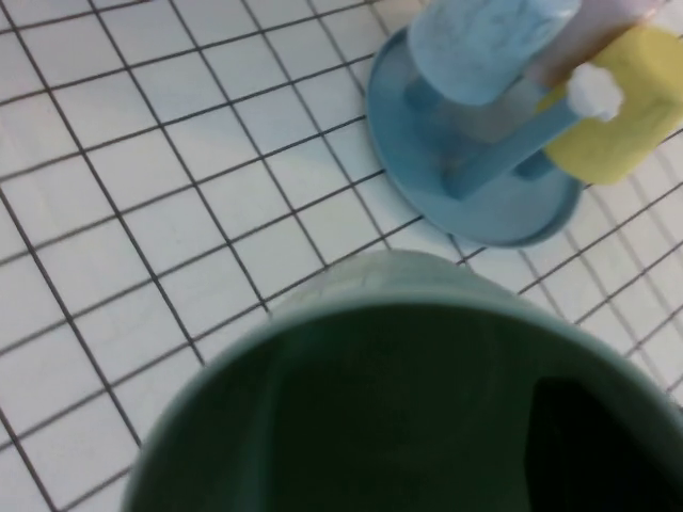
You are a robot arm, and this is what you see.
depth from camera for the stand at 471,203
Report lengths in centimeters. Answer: Roughly 47.0 centimeters.
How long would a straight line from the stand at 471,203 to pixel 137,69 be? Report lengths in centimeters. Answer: Roughly 24.5 centimeters.
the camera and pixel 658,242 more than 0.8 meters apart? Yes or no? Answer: No.
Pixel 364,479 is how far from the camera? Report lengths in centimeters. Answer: Roughly 18.5 centimeters.
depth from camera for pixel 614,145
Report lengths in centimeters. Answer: Roughly 40.1 centimeters.
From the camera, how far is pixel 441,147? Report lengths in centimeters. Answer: Roughly 47.6 centimeters.
